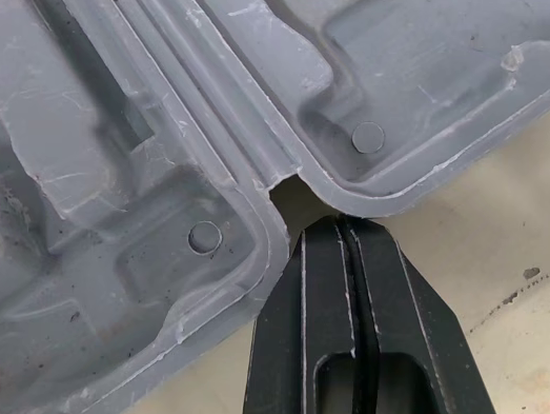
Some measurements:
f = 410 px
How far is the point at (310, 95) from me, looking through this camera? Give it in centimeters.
9 centimeters from the camera.
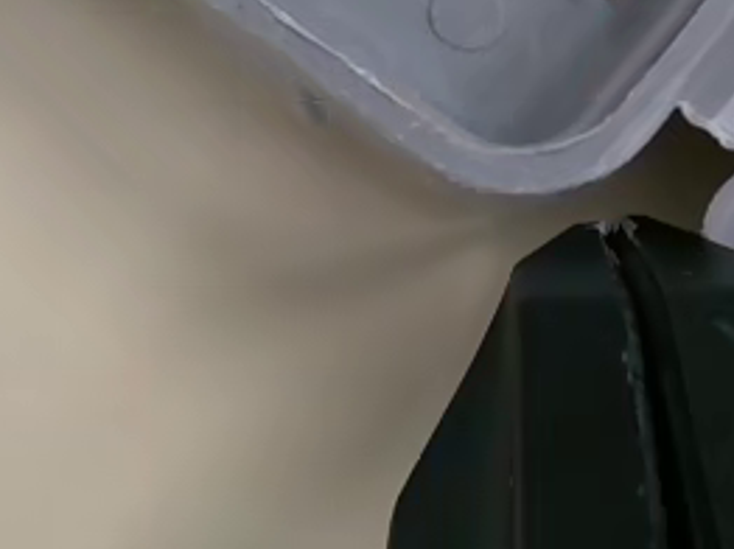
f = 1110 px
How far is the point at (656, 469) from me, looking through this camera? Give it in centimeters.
6 centimeters from the camera.
